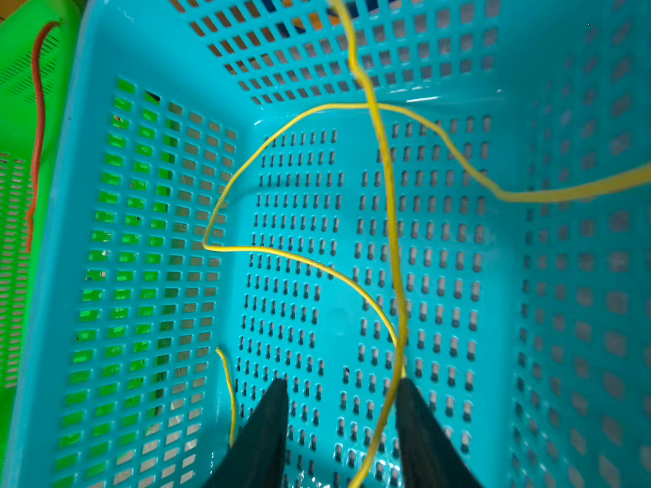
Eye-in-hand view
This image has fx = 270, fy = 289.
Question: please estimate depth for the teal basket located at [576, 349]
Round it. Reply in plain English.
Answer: The teal basket sits about 9 centimeters away.

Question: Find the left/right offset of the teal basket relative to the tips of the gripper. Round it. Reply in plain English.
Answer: It's 8 centimeters right.

